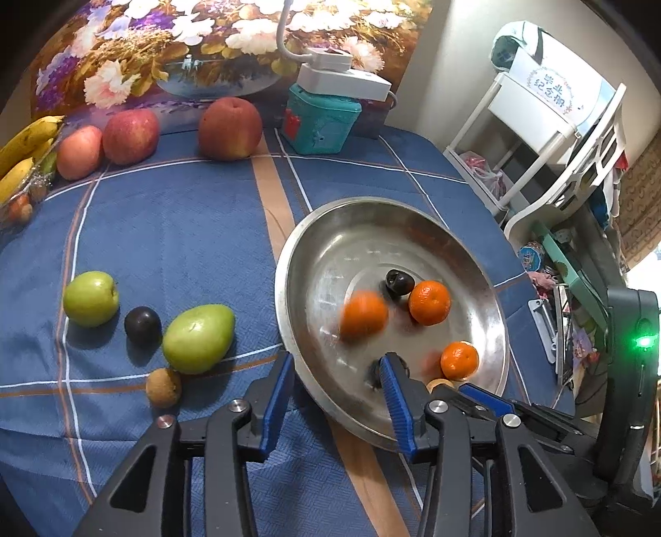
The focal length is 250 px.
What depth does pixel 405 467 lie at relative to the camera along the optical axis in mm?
155

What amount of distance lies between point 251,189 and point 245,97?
0.166 meters

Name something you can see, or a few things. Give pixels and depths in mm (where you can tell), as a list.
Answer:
- small brown fruit (164, 386): 118 mm
- green apple (90, 298)
- blurred orange (363, 316): 178 mm
- dark plum (142, 324): 127 mm
- steel dish (487, 288): 243 mm
- teal box (320, 119): 248 mm

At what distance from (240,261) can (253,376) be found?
3.50 inches

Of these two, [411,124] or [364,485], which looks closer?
[364,485]

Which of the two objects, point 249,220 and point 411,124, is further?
point 411,124

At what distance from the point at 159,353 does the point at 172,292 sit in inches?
1.81

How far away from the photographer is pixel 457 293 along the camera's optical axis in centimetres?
25.9

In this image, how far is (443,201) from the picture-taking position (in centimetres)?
35.7

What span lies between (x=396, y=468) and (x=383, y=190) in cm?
30.7

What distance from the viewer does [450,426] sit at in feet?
0.216

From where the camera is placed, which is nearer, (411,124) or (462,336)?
(462,336)

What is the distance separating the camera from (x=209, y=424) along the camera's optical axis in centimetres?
6.4

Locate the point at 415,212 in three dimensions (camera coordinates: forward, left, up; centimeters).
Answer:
(25.2, -8.6, 8.3)

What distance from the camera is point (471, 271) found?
0.254m

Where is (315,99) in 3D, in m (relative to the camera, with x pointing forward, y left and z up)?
(0.227, 0.022, 0.215)

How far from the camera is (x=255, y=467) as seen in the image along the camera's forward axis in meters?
0.126

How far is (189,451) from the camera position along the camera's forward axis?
0.061 m
